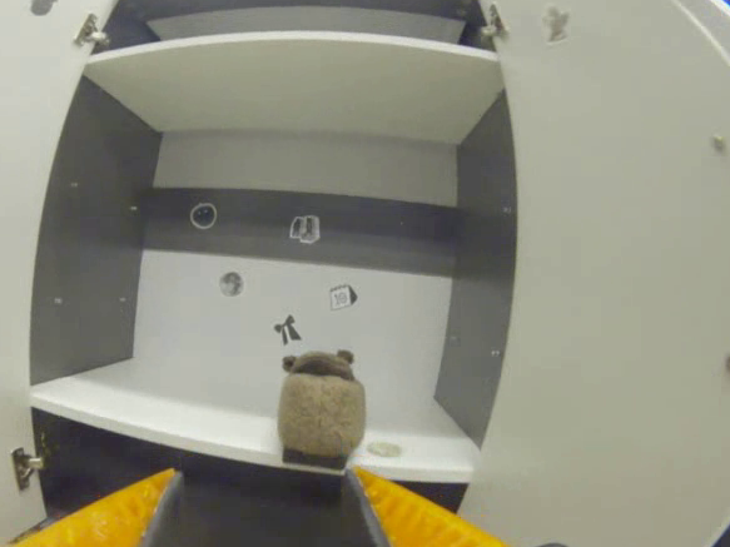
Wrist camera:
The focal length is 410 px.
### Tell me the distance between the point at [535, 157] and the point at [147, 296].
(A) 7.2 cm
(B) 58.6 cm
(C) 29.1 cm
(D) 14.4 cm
(B) 58.6 cm

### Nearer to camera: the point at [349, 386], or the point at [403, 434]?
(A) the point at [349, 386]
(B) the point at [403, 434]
(A) the point at [349, 386]

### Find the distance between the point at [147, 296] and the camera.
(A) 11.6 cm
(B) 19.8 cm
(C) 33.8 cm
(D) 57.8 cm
(D) 57.8 cm

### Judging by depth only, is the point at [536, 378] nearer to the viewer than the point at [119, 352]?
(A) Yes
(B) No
(A) Yes

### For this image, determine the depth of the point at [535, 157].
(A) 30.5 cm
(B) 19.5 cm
(A) 30.5 cm

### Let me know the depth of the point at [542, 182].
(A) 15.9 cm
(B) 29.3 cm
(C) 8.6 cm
(B) 29.3 cm

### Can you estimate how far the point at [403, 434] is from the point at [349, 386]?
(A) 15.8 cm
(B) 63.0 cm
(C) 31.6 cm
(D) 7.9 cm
(A) 15.8 cm

